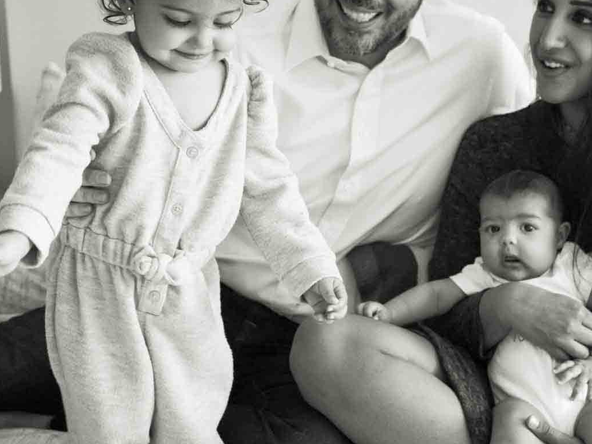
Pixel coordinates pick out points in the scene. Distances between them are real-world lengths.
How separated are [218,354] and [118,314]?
0.16 meters

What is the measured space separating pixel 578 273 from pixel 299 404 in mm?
463

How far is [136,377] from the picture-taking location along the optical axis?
1.57 m

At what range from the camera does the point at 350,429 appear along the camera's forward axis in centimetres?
172

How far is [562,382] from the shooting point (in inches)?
64.0

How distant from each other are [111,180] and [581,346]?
68cm

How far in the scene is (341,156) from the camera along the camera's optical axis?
2.01 meters

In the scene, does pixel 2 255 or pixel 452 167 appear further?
pixel 452 167

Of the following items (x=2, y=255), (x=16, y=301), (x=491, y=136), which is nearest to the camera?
(x=2, y=255)

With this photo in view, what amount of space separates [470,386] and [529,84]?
0.69m

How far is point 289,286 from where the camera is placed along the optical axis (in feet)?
5.46

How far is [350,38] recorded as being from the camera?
1.97 meters

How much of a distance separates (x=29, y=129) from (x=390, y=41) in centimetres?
113

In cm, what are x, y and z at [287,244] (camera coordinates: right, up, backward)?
(-1, -3, -167)

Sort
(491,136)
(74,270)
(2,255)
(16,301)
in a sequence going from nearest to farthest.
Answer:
(2,255) → (74,270) → (491,136) → (16,301)

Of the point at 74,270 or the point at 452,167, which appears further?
the point at 452,167

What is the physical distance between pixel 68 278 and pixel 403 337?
48cm

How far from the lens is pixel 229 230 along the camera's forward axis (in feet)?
5.88

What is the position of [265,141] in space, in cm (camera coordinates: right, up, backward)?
(-4, 11, -168)

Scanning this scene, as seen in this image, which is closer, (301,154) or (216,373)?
(216,373)

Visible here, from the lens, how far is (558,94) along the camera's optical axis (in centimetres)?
180

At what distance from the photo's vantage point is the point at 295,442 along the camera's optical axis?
1.71 metres

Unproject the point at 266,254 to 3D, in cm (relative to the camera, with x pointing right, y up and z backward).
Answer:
(-4, -5, -171)
